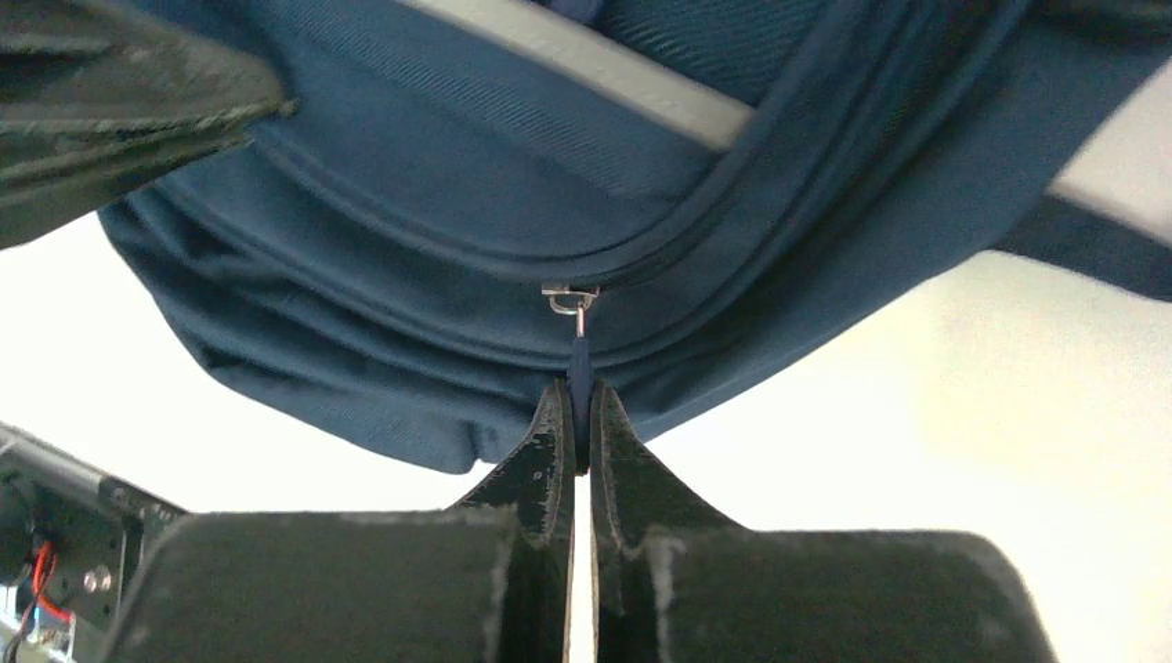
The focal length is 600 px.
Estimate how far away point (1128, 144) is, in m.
0.162
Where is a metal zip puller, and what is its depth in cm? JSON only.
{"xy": [571, 300], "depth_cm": 16.1}
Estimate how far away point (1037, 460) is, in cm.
17.4
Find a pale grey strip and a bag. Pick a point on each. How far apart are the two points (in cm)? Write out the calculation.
Pale grey strip: pixel (682, 104), depth ≈ 13.9 cm
Bag: pixel (738, 162), depth ≈ 14.0 cm
Difference in the image plane ≈ 1.9 cm
Depth difference = 14.0 − 13.9 = 0.1 cm
Straight-line distance = √(difference in the image plane² + depth difference²) = √(1.9² + 0.1²) = 1.9 cm
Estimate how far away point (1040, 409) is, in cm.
17.3
